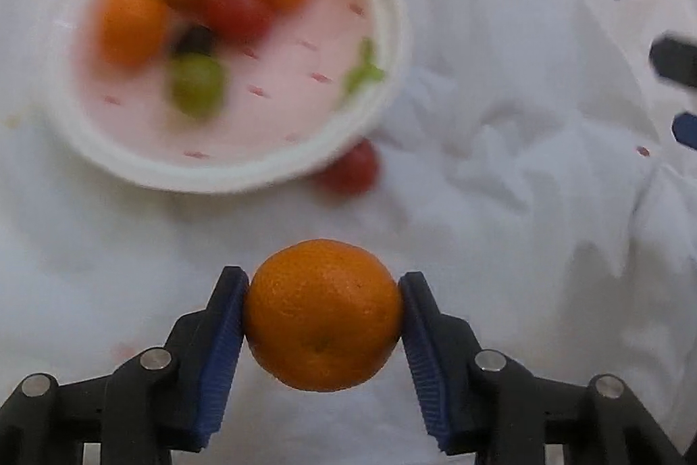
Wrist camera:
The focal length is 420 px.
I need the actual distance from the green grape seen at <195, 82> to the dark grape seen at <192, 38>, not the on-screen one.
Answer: Approximately 3.3 cm.
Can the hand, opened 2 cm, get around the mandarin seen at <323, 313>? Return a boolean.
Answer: False
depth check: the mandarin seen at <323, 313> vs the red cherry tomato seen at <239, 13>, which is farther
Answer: The red cherry tomato.
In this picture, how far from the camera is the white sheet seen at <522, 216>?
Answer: Approximately 20.3 cm.
